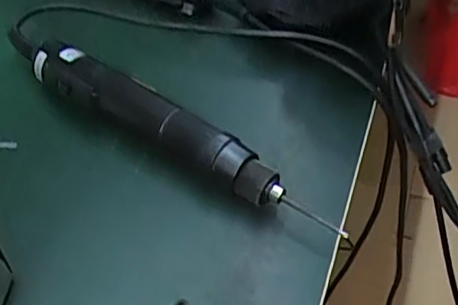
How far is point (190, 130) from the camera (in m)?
0.351
